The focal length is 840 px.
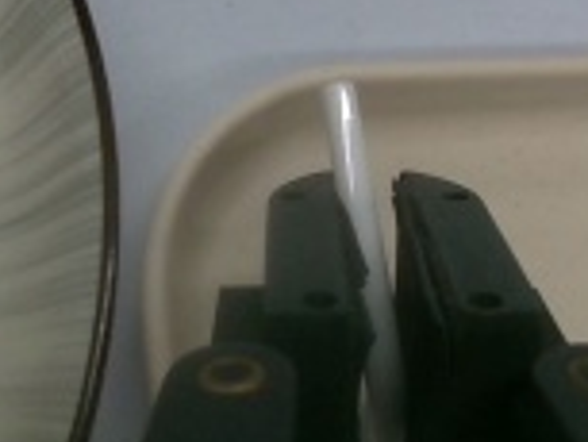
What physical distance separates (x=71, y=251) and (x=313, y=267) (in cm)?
2.8

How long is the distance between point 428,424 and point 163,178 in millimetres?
62

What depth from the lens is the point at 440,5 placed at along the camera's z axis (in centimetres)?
15.1

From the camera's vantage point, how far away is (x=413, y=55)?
0.146 metres

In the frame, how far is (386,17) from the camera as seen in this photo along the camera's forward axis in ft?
0.483

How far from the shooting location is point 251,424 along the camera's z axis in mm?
64

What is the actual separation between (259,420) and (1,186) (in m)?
0.054

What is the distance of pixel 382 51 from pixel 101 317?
0.258ft

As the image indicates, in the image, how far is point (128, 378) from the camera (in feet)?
0.376

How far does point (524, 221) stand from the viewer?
139mm

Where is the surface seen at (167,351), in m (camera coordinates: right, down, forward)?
(-0.017, 0.017, 0.109)

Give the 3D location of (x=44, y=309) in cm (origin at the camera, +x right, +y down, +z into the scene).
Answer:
(-2.8, 1.0, 9.3)

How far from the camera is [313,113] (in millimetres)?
128

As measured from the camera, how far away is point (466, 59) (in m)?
0.149

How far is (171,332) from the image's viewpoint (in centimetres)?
11.1

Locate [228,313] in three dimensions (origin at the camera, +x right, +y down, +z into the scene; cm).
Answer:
(-0.7, 0.9, 8.4)
